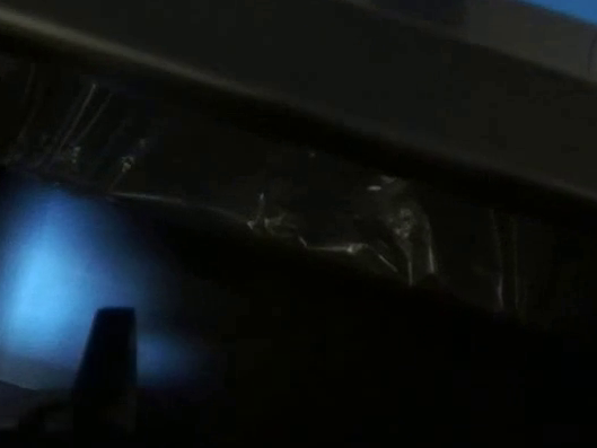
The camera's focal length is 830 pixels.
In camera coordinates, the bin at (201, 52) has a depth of 10.6 centimetres.
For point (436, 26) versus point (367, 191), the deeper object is point (367, 191).
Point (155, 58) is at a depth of 10.5 centimetres.
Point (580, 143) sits 11.6 centimetres from the camera.
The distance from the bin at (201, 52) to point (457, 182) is 4.0 centimetres.
